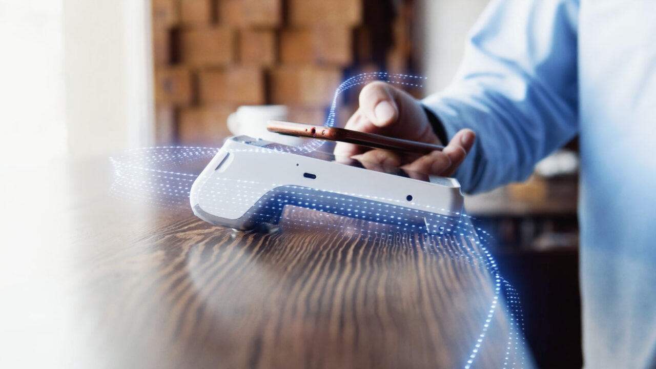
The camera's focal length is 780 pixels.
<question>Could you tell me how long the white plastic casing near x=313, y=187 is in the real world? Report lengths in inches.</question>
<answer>Measured end to end, the white plastic casing near x=313, y=187 is approximately 6.9 inches.</answer>
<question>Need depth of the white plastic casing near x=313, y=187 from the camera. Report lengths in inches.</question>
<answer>The white plastic casing near x=313, y=187 lies at roughly 20.2 inches from the camera.</answer>
